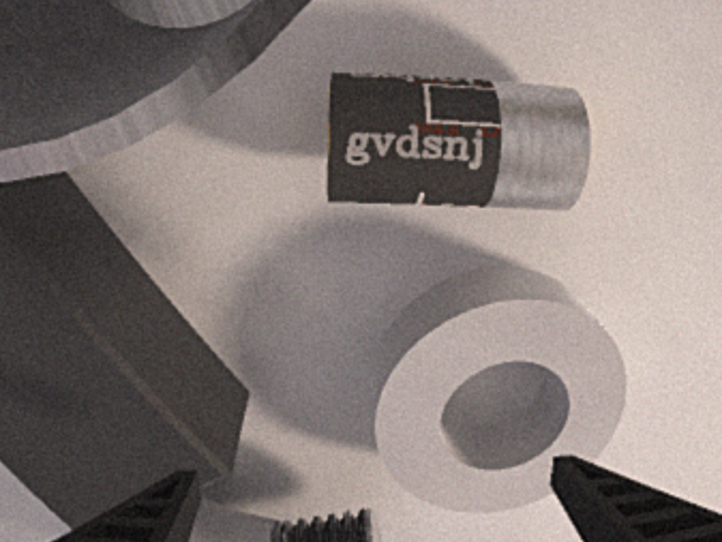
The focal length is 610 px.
Question: Would you say the block at 28,326 lies more than 4.8cm from where the camera is?
[1] No [2] Yes
Answer: [2]

Question: Which one's further back, the battery at 455,142 or the spot at pixel 256,463?
[1] the spot at pixel 256,463 [2] the battery at 455,142
Answer: [1]

Question: What's the distance from my viewpoint to the spot at pixel 673,313?
[1] 8.6cm [2] 4.9cm [3] 15.2cm [4] 26.9cm
Answer: [3]

